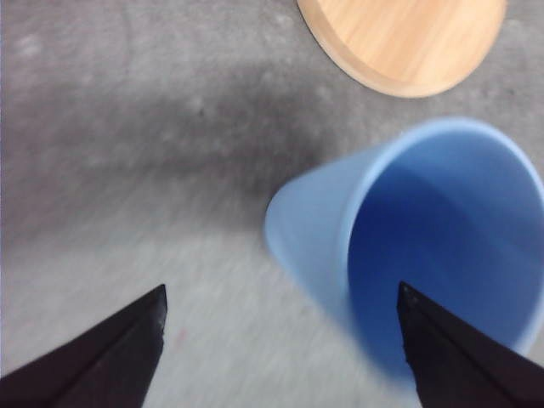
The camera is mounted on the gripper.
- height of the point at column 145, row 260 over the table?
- It's 0.0 in up.
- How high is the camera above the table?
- It's 8.0 in up.
